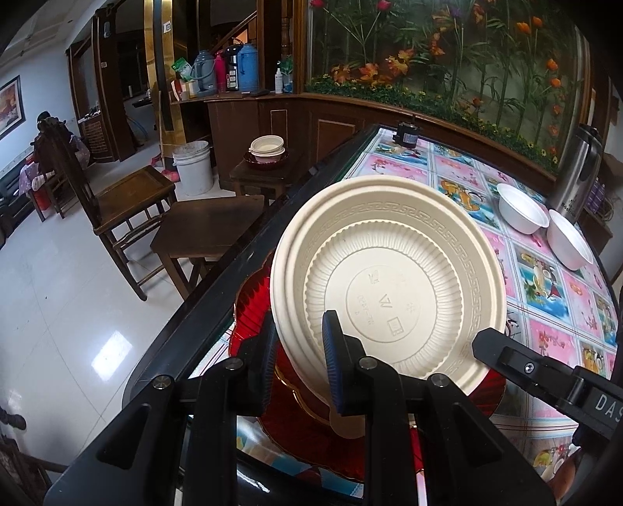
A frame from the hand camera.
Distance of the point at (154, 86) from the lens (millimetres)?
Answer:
That's 1394 millimetres.
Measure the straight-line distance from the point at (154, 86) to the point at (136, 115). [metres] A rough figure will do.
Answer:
About 2.03 metres apart.
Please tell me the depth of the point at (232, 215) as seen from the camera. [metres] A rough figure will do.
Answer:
0.75 metres.
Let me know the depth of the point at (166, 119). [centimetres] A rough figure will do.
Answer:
The camera is 157 centimetres from the point at (166, 119).
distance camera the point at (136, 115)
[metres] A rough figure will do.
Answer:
About 2.67 metres.
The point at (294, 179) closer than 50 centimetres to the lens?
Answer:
no
